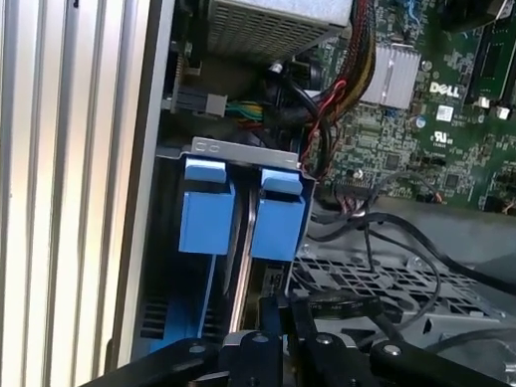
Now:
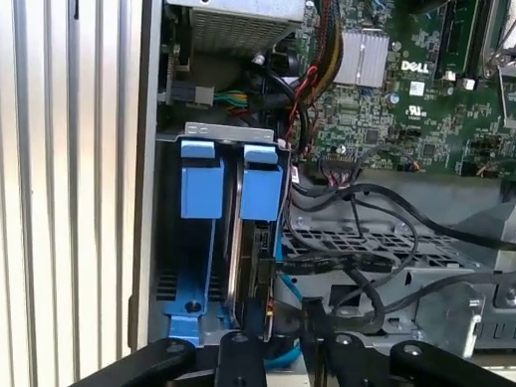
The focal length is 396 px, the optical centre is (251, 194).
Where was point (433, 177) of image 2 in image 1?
[454, 210]
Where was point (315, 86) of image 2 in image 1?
[340, 102]
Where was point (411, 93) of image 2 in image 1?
[439, 117]
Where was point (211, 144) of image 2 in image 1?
[222, 166]
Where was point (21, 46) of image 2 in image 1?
[11, 32]
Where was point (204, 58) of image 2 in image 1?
[216, 61]
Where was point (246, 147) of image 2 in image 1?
[265, 172]
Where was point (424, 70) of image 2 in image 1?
[454, 93]
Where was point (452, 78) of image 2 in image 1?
[486, 104]
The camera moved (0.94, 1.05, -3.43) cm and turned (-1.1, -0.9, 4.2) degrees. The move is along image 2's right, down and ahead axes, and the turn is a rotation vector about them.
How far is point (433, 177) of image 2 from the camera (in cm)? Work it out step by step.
Same point in image 1: (454, 210)
Lens distortion: small
Without the rotation = (454, 210) rotated by (1.1, 0.9, -4.2) degrees = (462, 187)
Disparity in x = 462 - 433 = 29 px
Pixels from centre = 462 - 251 = 211 px
Depth = (focal length · move right - pixels from centre · move ahead) / disparity = (396 · 0.94 - 211 · (-3.43)) / 29 = (372.24 - (-723.73)) / 29 = 1095.97 / 29 = 37.8 cm
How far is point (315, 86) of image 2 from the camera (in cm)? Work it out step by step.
Same point in image 1: (340, 102)
Lens distortion: small
Without the rotation = (340, 102) rotated by (1.1, 0.9, -4.2) degrees = (340, 87)
Disparity in x = 340 - 315 = 25 px
Pixels from centre = 340 - 251 = 89 px
Depth = (focal length · move right - pixels from centre · move ahead) / disparity = (396 · 0.94 - 89 · (-3.43)) / 25 = (372.24 - (-305.27)) / 25 = 677.51 / 25 = 27.1 cm
